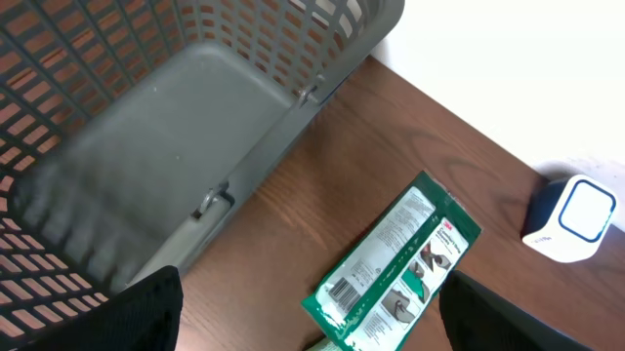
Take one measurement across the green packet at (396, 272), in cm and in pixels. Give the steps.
Real span: about 13.2 cm
Opposite edges: (361, 240), (429, 302)
Span in pixels = sqrt((429 - 361)^2 + (302 - 240)^2) = 92 px
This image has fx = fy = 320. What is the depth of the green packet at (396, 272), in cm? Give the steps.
Distance = focal length * real span / span in pixels = 320 * 13.2 / 92 = 45.9 cm
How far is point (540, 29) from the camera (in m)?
0.412
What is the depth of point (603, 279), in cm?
53.8
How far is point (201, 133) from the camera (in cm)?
48.0
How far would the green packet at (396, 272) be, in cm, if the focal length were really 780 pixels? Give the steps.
Distance = focal length * real span / span in pixels = 780 * 13.2 / 92 = 111.9 cm
